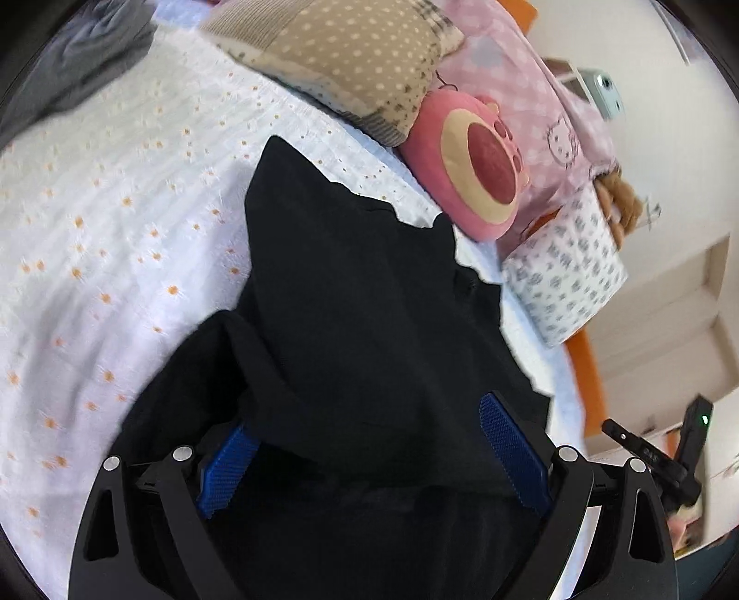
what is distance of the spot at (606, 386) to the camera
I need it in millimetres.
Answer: roughly 1844 millimetres
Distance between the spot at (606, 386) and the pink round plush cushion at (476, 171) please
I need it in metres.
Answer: roughly 2.528 metres
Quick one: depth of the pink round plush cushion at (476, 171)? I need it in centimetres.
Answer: roughly 43.4 centimetres
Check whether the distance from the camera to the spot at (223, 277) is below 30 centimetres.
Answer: yes
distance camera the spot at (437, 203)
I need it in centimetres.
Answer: roughly 49.5 centimetres
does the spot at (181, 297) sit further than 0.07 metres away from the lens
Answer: yes
